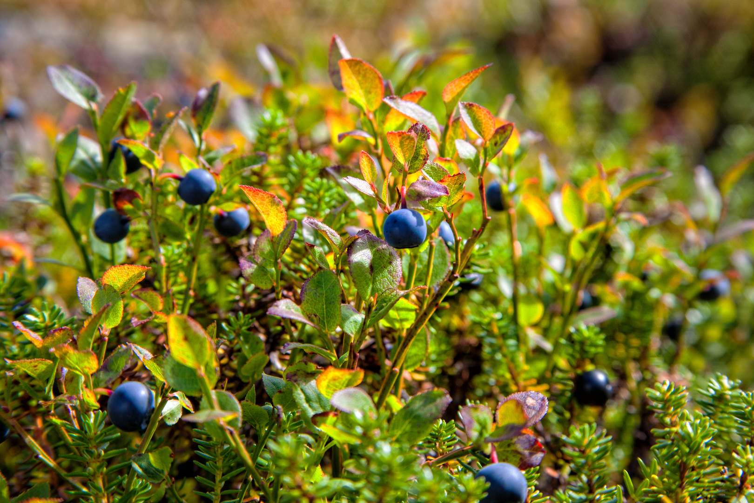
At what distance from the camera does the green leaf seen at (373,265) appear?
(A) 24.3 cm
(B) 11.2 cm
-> B
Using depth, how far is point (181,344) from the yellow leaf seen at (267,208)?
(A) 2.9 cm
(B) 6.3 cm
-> A
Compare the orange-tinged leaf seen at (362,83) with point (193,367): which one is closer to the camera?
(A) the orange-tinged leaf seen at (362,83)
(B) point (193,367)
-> B
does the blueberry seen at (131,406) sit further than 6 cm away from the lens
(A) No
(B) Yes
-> B
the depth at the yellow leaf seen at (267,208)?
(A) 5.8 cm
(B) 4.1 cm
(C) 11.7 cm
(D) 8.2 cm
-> C
